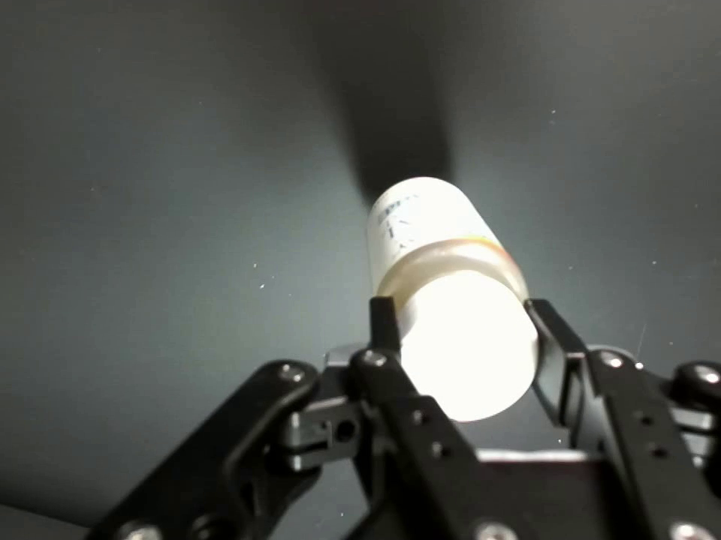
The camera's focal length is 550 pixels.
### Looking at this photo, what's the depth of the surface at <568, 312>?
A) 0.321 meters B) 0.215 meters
A

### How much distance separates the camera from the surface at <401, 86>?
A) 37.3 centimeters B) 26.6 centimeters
B

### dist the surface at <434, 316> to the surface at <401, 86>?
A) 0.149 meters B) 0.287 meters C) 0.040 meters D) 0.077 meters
A

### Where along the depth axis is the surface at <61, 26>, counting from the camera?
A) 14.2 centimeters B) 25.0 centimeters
B

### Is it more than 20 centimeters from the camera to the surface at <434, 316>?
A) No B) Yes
A

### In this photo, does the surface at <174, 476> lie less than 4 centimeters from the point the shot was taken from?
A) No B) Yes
A

